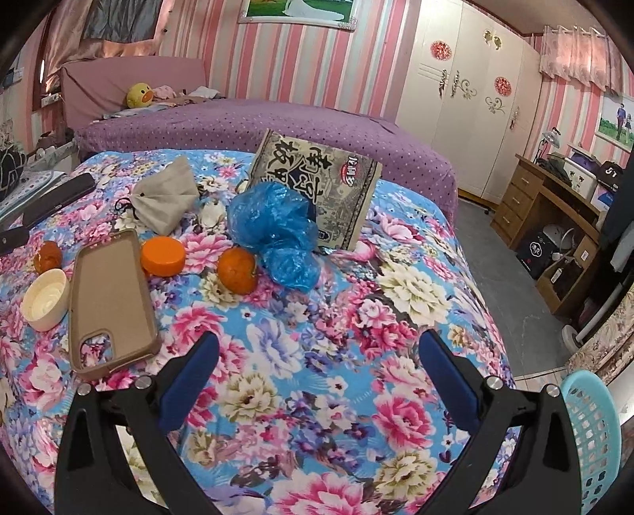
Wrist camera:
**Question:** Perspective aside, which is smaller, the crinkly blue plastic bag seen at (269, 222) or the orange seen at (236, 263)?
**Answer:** The orange

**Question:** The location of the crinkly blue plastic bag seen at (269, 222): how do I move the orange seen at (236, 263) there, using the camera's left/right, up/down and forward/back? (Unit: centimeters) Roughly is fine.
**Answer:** Right: 2 centimeters, then up: 3 centimeters, then back: 0 centimeters

